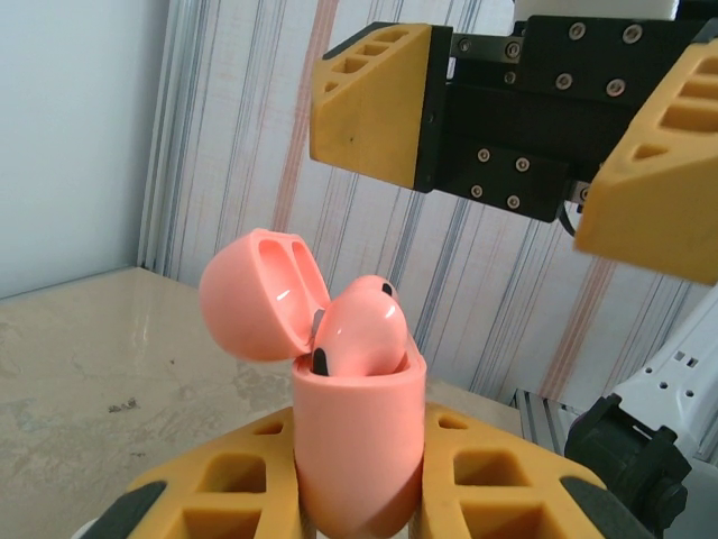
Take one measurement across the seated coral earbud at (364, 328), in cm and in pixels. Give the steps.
Physical size ≈ 1.4 cm
Edge pixels: (318, 328), (406, 328)
Apparent size = 406 - 318 = 88 px
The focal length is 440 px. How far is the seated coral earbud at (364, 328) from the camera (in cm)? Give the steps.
Depth = focal length * physical size / apparent size = 440 * 1.4 / 88 = 7.0 cm
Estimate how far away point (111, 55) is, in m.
0.72
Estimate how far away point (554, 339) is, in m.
0.70
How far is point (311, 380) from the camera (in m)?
0.06
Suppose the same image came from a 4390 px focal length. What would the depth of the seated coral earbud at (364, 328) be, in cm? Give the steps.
Depth = focal length * physical size / apparent size = 4390 * 1.4 / 88 = 69.8 cm
